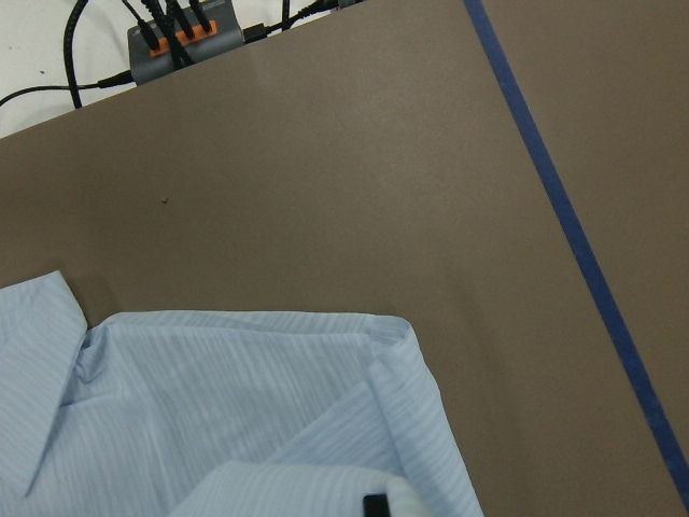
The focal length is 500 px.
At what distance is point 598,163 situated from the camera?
280 millimetres

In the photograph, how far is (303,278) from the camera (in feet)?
0.929

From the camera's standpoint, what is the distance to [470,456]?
0.256 metres

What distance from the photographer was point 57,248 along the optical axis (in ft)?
0.984

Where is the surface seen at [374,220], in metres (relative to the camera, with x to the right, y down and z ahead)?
(0.016, -0.021, 0.286)

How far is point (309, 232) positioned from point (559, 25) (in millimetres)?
195

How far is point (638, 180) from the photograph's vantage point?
0.276 meters

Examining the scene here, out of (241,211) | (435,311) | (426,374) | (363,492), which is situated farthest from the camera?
(241,211)

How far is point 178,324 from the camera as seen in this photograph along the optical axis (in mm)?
283

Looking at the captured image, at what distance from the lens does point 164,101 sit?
31.2 cm

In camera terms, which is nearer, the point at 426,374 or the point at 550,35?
the point at 426,374

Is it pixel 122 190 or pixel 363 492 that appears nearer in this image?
pixel 363 492

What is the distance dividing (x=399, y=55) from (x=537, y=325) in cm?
17.8

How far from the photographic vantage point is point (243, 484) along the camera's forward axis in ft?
0.580

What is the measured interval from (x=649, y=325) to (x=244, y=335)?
0.217 meters

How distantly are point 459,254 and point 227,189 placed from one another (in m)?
0.141

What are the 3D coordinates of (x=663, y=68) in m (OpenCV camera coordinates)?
(0.184, -0.109, 0.287)

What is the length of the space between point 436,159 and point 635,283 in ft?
0.416

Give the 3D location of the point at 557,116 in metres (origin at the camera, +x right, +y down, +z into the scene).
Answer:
(0.122, -0.081, 0.288)

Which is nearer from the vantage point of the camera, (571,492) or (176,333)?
(571,492)

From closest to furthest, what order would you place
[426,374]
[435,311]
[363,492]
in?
[363,492] < [426,374] < [435,311]

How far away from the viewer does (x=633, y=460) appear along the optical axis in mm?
250

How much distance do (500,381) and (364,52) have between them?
0.209 metres
